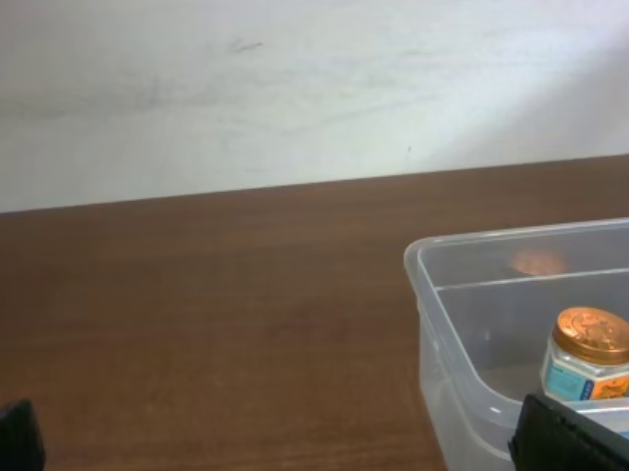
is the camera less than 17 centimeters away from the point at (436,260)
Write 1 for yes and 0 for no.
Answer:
0
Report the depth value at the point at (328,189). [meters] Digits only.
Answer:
0.606
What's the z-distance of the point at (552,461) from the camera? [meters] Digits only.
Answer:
0.084
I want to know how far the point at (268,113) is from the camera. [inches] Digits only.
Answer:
23.1
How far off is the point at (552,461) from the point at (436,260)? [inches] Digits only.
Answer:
8.2
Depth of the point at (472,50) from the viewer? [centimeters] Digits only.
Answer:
56.9
